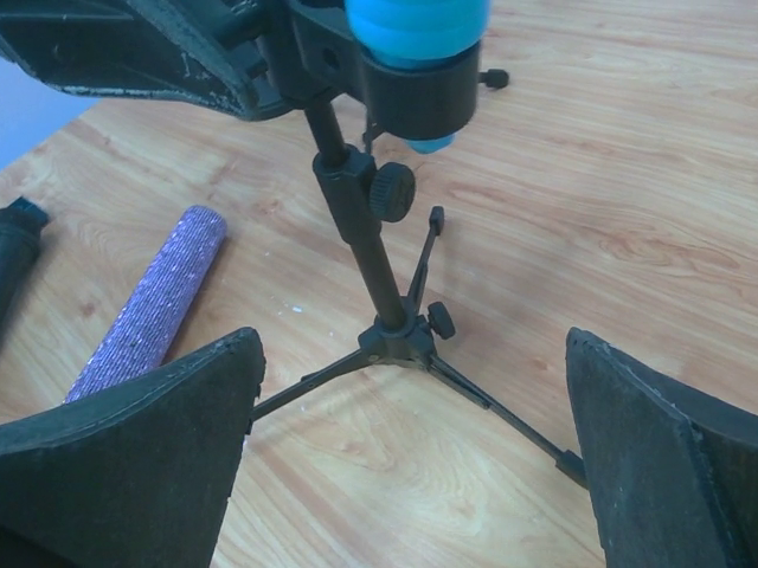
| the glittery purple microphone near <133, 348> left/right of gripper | left |
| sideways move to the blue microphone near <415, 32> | right 0.3 cm |
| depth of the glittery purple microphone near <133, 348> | 33.5 cm |
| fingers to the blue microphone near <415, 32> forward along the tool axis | 2.9 cm |
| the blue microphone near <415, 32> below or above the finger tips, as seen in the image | above |
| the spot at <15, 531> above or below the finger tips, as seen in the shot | below |
